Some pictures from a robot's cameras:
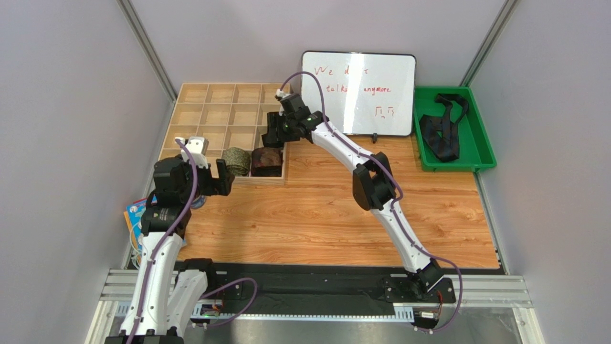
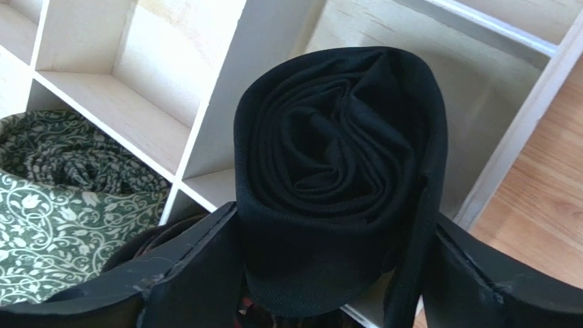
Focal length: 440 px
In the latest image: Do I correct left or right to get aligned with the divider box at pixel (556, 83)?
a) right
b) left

a) right

